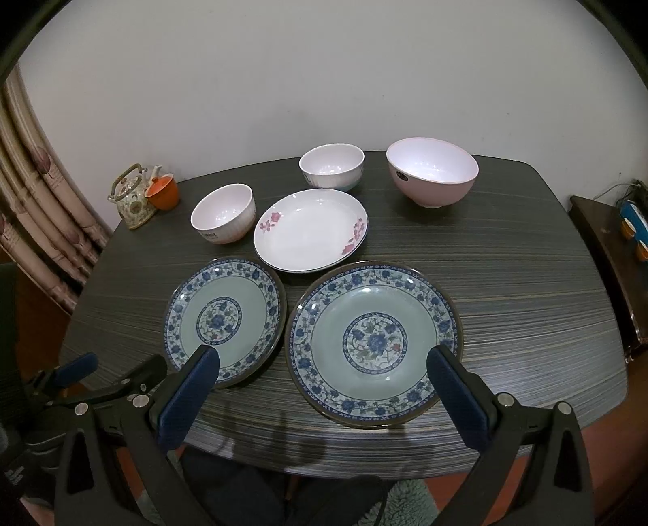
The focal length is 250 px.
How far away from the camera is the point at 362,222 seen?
35.1cm

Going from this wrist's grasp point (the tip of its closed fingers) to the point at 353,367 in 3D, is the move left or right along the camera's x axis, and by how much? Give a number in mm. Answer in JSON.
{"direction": "right", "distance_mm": 31}

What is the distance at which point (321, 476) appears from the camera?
0.196 meters

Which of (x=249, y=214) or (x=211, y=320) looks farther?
(x=249, y=214)

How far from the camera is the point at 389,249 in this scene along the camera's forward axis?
1.130 ft

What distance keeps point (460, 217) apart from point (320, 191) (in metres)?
0.235

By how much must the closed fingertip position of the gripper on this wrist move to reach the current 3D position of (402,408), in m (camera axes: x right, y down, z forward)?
(0.079, 0.101, 0.088)

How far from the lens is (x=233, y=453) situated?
21.7cm

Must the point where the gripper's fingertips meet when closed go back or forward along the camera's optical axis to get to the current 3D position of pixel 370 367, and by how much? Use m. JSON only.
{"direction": "forward", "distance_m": 0.126}

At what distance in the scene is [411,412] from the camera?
8.32 inches

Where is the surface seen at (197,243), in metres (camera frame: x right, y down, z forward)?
(-0.236, -0.054, 0.422)

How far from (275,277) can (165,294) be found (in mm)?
217

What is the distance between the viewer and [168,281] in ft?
1.254

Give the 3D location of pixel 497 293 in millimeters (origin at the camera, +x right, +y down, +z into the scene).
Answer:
(235, 28, 279)

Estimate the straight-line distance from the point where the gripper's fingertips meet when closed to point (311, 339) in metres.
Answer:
0.151

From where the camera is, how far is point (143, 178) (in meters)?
0.484

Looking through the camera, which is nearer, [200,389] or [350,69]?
[200,389]

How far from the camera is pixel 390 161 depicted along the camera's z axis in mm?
335

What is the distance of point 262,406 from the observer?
24.9 centimetres

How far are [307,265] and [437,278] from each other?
176 millimetres

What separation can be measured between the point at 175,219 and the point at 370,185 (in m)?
0.423

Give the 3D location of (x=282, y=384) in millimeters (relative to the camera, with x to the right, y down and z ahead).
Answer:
(-47, 127, 262)

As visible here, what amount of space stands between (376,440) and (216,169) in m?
0.663

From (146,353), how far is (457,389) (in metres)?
0.411

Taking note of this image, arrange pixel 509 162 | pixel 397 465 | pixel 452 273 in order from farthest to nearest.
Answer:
1. pixel 509 162
2. pixel 452 273
3. pixel 397 465

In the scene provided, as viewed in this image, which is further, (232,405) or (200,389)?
(232,405)

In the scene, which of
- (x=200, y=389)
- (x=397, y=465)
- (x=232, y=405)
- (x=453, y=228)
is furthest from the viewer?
(x=453, y=228)
